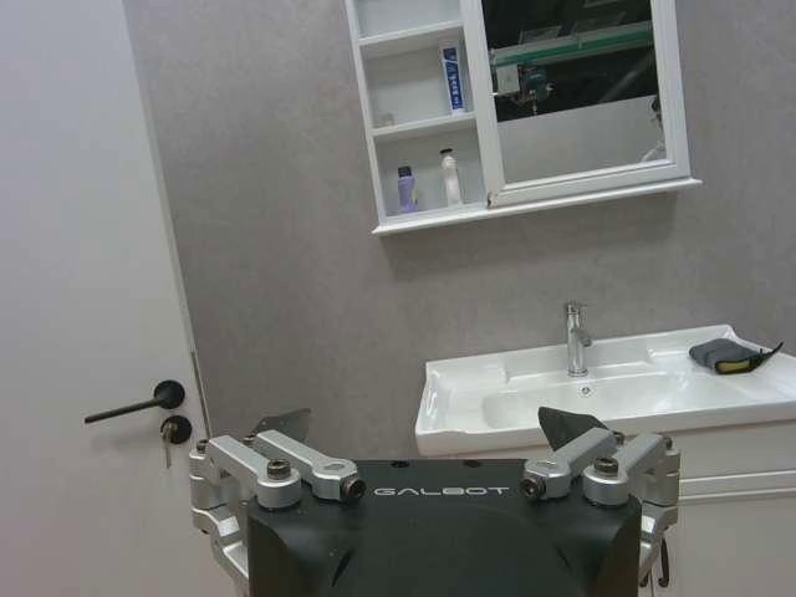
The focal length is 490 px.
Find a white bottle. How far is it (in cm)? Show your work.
Position in the image: (449, 162)
Edges: (447, 149), (455, 204)
Size in pixels = √((455 - 447)² + (204 - 149)²) = 56 px
Real size ≈ 14.0 cm
Distance from the camera = focal length × real size / size in pixels = 490 × 14.0 / 56 = 122.5 cm
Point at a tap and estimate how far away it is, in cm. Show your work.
Position in the image: (578, 341)
Edges: (576, 302), (581, 375)
Size in pixels = √((581 - 576)² + (375 - 302)²) = 73 px
Real size ≈ 19.3 cm
Distance from the camera = focal length × real size / size in pixels = 490 × 19.3 / 73 = 129.5 cm
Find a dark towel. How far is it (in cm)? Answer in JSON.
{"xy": [723, 355], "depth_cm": 112.5}
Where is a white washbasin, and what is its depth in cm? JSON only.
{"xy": [644, 384], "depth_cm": 118.2}
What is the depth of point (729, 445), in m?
0.858
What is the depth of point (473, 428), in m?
0.996
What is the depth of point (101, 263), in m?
0.834
